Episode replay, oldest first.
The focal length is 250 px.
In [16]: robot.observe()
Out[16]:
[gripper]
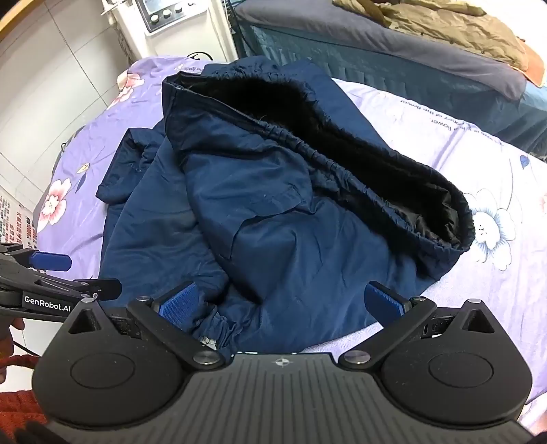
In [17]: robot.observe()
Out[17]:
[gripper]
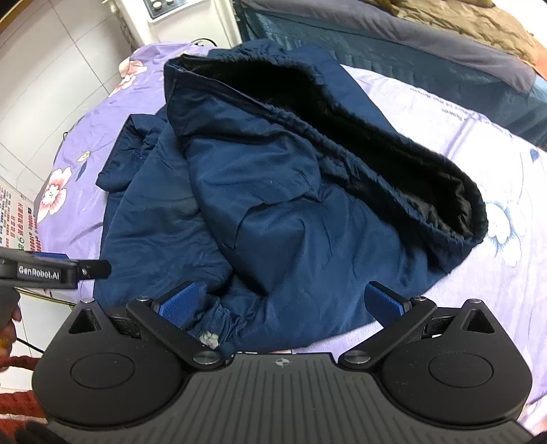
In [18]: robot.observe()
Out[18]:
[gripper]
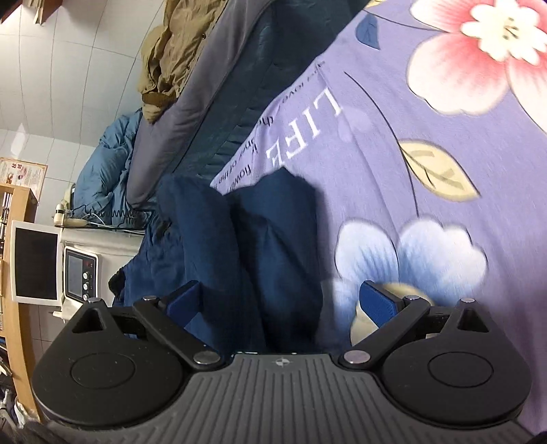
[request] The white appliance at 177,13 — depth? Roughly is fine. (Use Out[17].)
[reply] 59 cm.
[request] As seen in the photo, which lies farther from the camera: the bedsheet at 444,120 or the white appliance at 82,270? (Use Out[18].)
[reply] The white appliance.
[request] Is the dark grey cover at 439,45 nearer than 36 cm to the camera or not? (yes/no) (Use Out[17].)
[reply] No.
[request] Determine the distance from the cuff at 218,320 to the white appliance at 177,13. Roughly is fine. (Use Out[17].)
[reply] 92 cm.
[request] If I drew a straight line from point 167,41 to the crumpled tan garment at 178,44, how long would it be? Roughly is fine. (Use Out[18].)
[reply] 13 cm.
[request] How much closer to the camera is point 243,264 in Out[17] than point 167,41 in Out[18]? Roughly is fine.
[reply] 31 cm.
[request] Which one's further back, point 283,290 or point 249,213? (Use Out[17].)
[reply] Point 249,213.
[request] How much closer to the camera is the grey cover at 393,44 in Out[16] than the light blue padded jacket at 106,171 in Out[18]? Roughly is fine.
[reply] 55 cm.
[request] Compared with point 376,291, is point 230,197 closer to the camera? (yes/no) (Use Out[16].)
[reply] No.
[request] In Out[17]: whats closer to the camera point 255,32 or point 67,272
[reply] Point 67,272.
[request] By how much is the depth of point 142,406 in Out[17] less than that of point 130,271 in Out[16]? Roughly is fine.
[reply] 25 cm.
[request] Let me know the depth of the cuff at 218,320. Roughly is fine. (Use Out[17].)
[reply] 21 cm.
